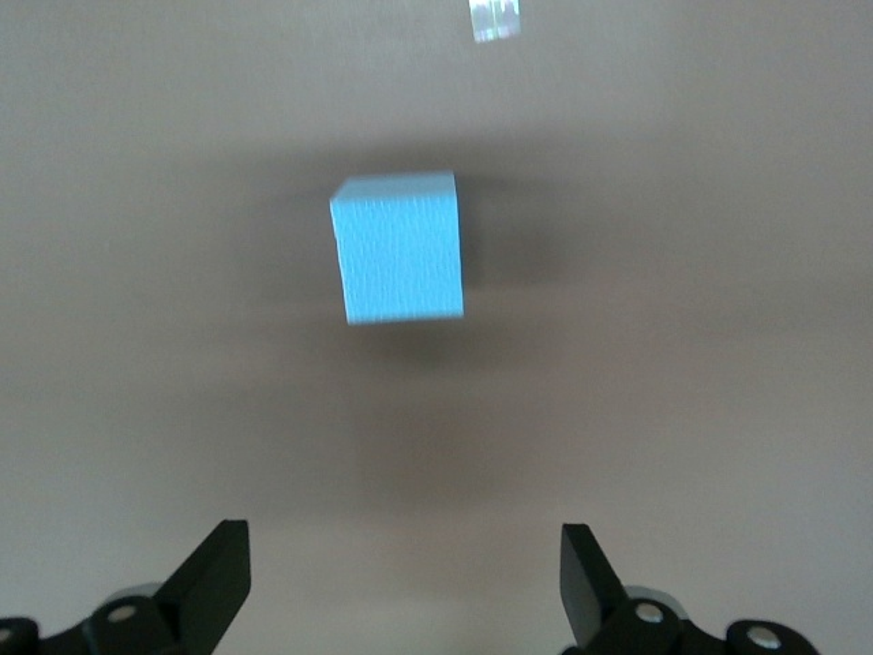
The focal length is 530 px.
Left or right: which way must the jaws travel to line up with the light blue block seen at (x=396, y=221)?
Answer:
Left.
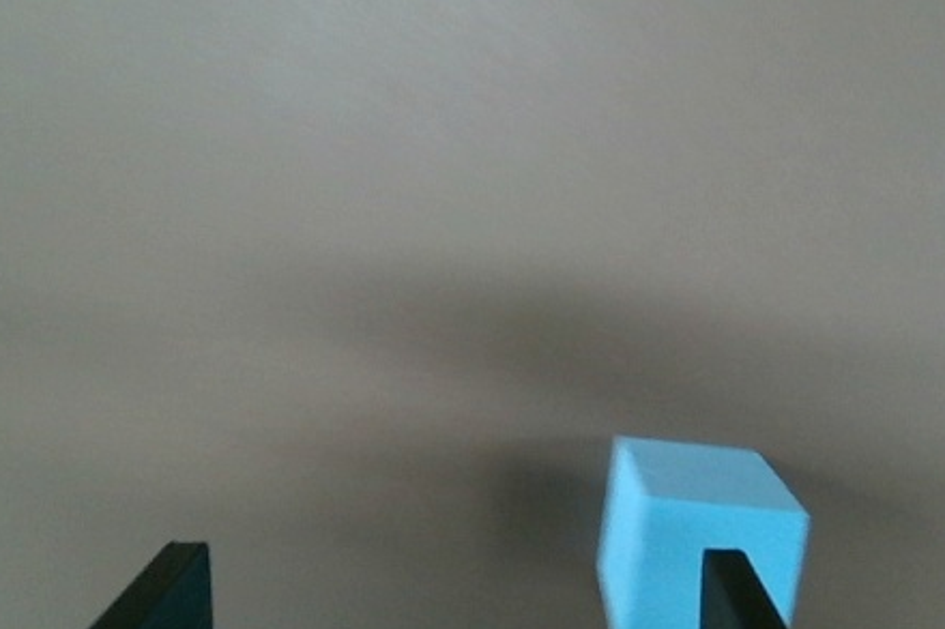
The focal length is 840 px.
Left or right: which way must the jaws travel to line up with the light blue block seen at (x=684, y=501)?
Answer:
Right.
